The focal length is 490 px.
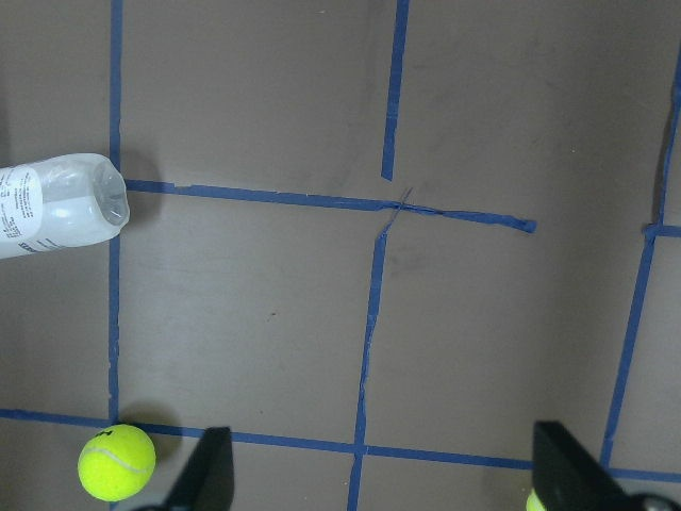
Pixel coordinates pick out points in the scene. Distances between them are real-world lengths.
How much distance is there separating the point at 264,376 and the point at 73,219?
215 mm

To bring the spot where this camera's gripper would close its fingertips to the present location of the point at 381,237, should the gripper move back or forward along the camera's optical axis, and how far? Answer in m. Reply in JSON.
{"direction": "forward", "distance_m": 0.284}

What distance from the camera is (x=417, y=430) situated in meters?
0.478

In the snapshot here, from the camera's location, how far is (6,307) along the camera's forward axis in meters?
0.469

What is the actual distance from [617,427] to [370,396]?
0.238 m

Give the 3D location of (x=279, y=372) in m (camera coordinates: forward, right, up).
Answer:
(0.472, -0.060, -0.110)

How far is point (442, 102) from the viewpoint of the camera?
16.57 inches

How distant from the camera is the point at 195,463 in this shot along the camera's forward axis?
0.403 feet

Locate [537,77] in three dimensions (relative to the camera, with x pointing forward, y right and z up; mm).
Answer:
(414, 164, 151)

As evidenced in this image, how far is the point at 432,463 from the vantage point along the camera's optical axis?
0.484 metres

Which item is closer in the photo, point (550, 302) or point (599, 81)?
point (599, 81)

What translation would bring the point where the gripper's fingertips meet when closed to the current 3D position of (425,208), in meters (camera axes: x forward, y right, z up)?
(0.278, 0.061, 0.101)

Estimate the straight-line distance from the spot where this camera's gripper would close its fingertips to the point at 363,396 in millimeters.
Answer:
322

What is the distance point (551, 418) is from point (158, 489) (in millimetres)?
395

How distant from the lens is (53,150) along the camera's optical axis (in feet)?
1.445

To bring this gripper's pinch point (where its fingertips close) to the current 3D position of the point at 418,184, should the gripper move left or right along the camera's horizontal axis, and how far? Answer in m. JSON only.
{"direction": "right", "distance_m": 0.055}

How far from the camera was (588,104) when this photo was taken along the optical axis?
417 mm

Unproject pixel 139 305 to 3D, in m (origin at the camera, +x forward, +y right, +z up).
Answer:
(0.464, -0.190, -0.045)

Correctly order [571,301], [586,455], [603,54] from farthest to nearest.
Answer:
1. [571,301]
2. [603,54]
3. [586,455]

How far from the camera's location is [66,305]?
1.532ft

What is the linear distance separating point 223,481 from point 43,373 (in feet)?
1.426

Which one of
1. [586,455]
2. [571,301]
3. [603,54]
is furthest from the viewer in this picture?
[571,301]

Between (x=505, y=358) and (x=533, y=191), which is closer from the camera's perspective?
(x=533, y=191)

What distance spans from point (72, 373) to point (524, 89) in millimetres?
491

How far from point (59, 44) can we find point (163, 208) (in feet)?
0.535

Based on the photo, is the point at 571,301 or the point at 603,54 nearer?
the point at 603,54

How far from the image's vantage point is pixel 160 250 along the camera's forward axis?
45.4 centimetres
